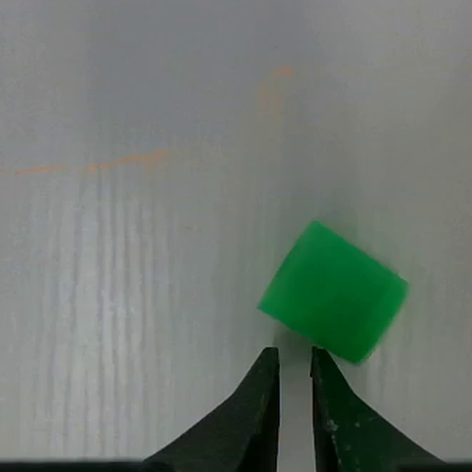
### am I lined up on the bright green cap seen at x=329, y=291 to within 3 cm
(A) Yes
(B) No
A

